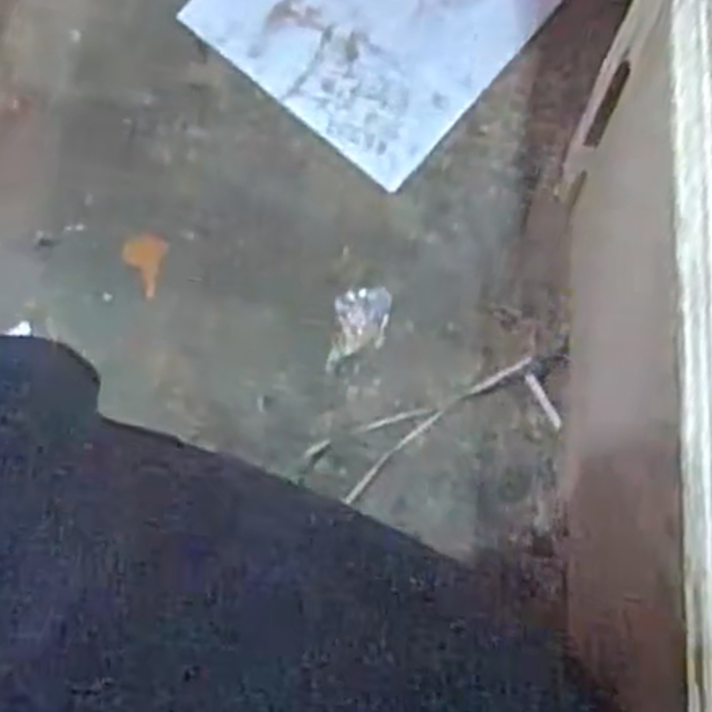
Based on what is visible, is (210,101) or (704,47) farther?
(210,101)

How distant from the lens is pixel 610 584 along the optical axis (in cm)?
64.9

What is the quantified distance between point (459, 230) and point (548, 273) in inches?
2.71

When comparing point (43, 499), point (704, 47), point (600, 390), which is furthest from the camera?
point (600, 390)

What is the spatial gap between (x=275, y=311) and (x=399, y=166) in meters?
0.13

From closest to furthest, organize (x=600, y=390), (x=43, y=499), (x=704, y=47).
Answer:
(x=704, y=47), (x=43, y=499), (x=600, y=390)

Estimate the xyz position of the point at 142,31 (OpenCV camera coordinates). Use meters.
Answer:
(-0.155, -0.236, 0.745)

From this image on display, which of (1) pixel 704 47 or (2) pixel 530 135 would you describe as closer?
(1) pixel 704 47

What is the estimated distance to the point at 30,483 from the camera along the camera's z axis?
469 millimetres

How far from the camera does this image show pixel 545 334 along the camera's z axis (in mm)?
697

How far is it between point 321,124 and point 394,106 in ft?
0.17

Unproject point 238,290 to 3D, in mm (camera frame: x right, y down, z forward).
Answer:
(-82, -46, 717)

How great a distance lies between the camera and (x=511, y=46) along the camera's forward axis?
725 mm

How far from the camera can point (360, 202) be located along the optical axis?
721 millimetres

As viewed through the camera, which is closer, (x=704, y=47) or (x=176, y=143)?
(x=704, y=47)

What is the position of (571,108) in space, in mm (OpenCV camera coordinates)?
(150, -172, 713)

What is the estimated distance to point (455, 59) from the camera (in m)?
0.73

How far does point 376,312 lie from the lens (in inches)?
27.86

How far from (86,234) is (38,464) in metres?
0.28

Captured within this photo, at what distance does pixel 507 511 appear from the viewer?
67.6cm

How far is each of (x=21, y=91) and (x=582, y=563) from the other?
1.664 feet

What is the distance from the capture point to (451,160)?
2.365 ft

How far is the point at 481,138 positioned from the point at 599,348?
16.8 cm
